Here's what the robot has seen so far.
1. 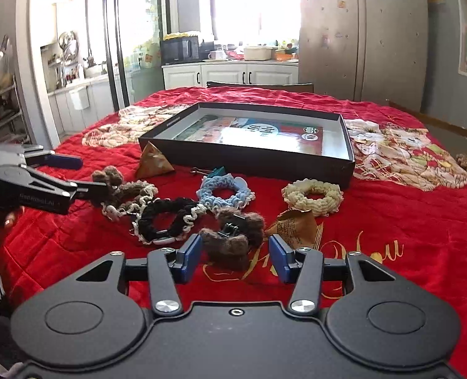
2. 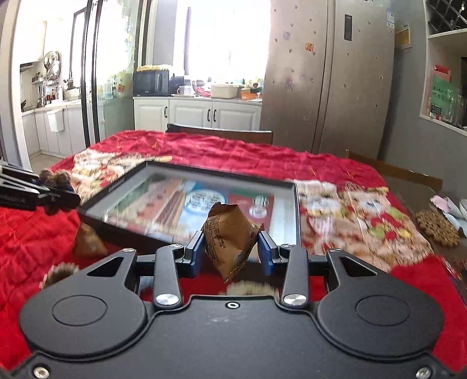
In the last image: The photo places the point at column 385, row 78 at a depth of 1106 mm.
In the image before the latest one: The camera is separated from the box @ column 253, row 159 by 300 mm.
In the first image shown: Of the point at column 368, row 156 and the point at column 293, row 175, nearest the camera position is the point at column 293, row 175.
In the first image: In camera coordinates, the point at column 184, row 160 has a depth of 337 mm.
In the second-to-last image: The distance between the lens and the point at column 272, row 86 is 876 mm.
